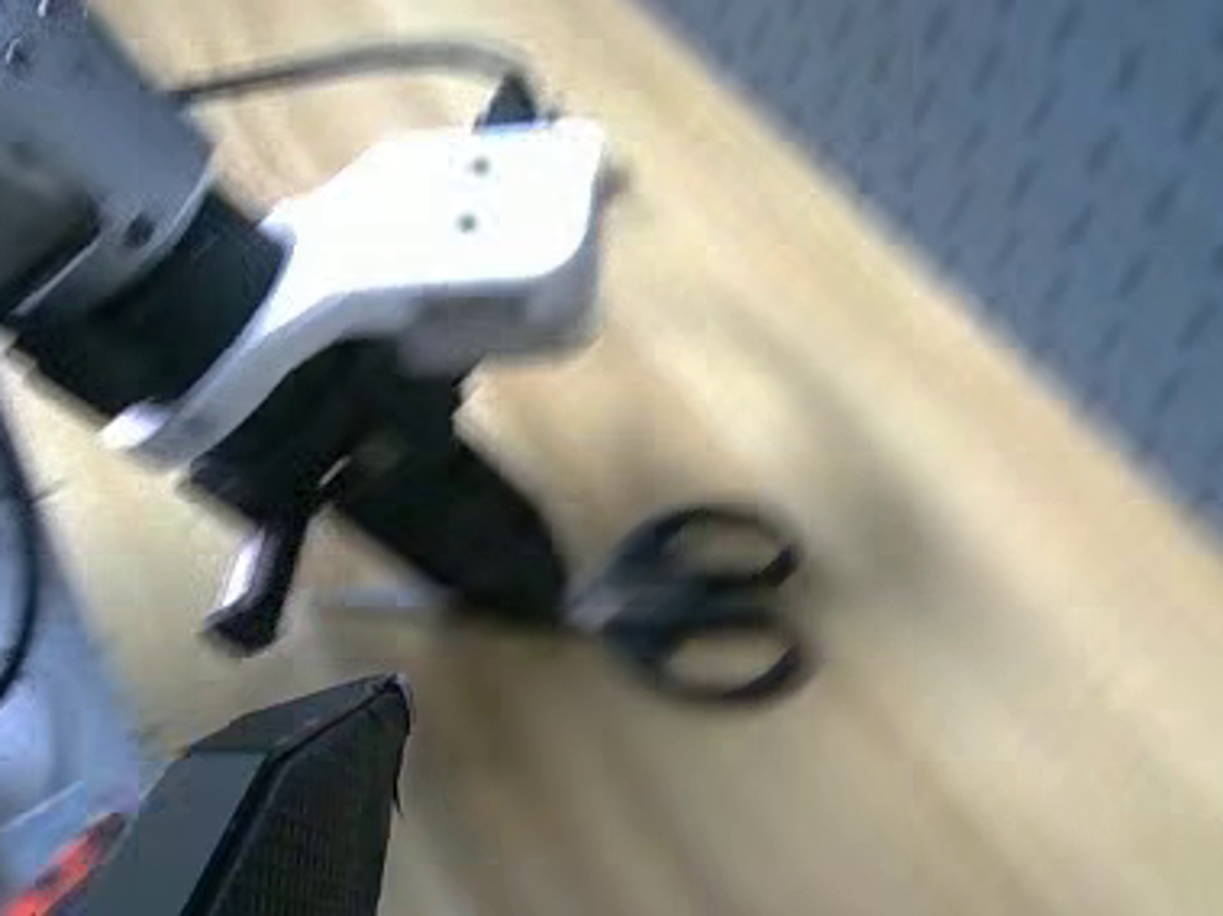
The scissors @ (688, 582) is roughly 5.4 cm across.
